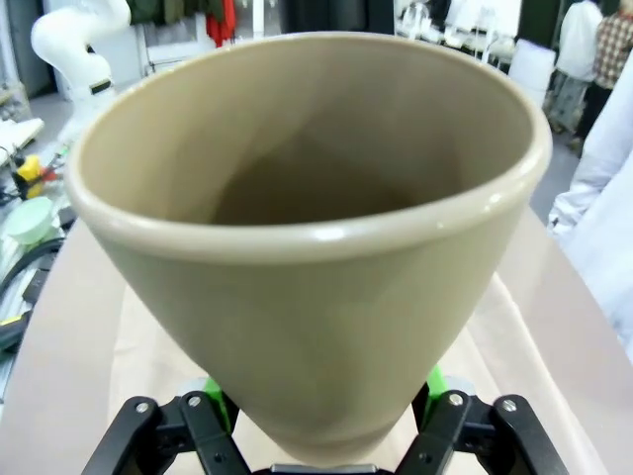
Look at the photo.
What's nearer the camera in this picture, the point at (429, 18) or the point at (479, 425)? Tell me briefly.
The point at (479, 425) is nearer.
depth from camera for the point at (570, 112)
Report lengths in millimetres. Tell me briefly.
Around 2716 mm.
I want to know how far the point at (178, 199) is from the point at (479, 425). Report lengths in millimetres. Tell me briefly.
Roughly 105 mm.
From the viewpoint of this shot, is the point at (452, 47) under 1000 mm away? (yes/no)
no
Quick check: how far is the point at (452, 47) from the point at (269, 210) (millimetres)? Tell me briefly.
I'd say 2940 mm.
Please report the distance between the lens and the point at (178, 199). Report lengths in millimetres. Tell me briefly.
About 96 mm.
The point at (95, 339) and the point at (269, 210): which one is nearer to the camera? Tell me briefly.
The point at (269, 210) is closest.
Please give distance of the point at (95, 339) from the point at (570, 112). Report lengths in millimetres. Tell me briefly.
3831 mm or so.
